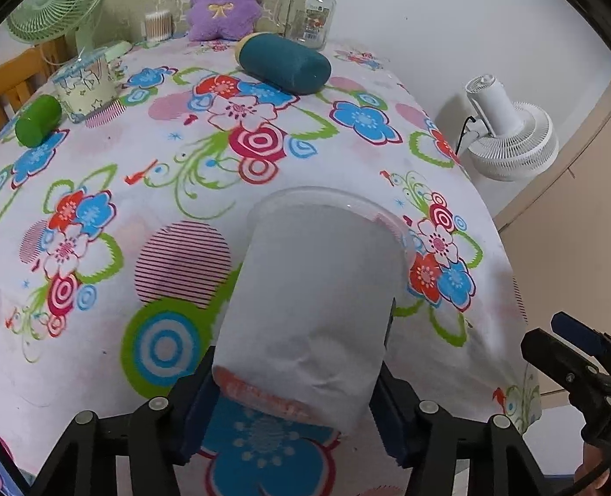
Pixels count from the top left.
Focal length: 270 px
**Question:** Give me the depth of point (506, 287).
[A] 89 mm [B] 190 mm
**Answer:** [B] 190 mm

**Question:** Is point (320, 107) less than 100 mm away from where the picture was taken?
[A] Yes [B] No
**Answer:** [B] No

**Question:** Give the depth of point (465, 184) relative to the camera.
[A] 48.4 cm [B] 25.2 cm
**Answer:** [B] 25.2 cm

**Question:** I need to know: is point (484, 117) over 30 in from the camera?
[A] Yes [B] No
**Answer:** [B] No

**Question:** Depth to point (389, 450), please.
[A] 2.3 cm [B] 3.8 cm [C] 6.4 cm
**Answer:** [C] 6.4 cm

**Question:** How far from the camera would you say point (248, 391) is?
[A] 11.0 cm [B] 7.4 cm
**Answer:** [B] 7.4 cm

